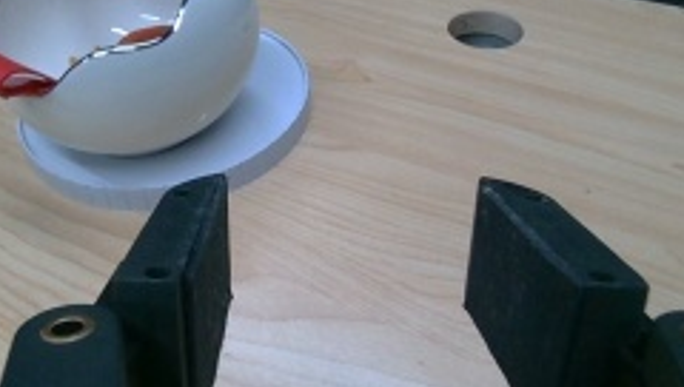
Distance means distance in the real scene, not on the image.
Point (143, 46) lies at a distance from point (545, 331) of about 21 cm.
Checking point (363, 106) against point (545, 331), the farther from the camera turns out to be point (363, 106).
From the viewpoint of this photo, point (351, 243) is 29 cm away.
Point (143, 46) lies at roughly 25 cm from the camera.
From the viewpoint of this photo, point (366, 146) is 34 cm away.
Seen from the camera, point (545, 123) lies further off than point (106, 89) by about 10 cm.
